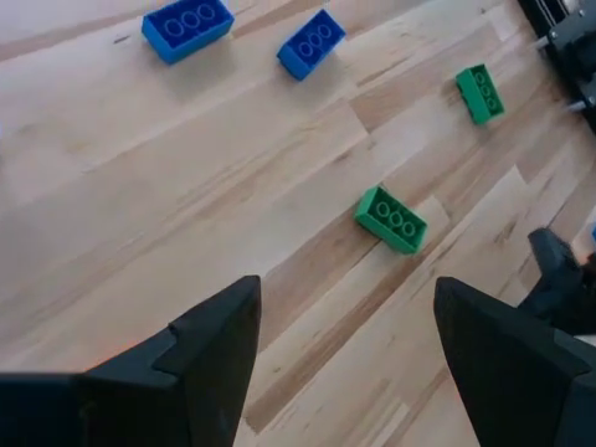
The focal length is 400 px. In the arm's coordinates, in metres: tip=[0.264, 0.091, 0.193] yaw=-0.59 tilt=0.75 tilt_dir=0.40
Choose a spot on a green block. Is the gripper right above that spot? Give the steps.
Green block: pixel (383, 215)
Going straight down, the gripper lands at: (200, 318)
Gap right in the image ≈ 0.152 m
Gap up in the image ≈ 0.093 m
Image right, in the arm's axes = (cos(yaw), sin(yaw)) = (cos(-0.59), sin(-0.59)) = (0.831, -0.556)
Image up, in the arm's axes = (-sin(yaw), cos(yaw)) = (0.556, 0.831)
Move = gap right × image right + gap up × image up = 0.152 × (0.831, -0.556) + 0.093 × (0.556, 0.831) = (0.178, -0.007) m
Target = tip + move = (0.264, 0.091) + (0.178, -0.007) = (0.442, 0.084) m
Length of the move = √(0.178² + (-0.007)²) = 0.178 m
Lined up (within 0.02 m)? 0.178 ≥ 0.02, so no
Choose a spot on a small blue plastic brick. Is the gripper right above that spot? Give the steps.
Small blue plastic brick: pixel (319, 36)
Going straight down, the gripper lands at: (200, 318)
Gap right in the image ≈ 0.082 m
Gap up in the image ≈ 0.253 m
Image right, in the arm's axes = (cos(yaw), sin(yaw)) = (cos(-0.59), sin(-0.59)) = (0.831, -0.556)
Image up, in the arm's axes = (-sin(yaw), cos(yaw)) = (0.556, 0.831)
Move = gap right × image right + gap up × image up = 0.082 × (0.831, -0.556) + 0.253 × (0.556, 0.831) = (0.209, 0.165) m
Target = tip + move = (0.264, 0.091) + (0.209, 0.165) = (0.473, 0.256) m
Length of the move = √(0.209² + 0.165²) = 0.266 m
Lined up (within 0.02 m)? 0.266 ≥ 0.02, so no
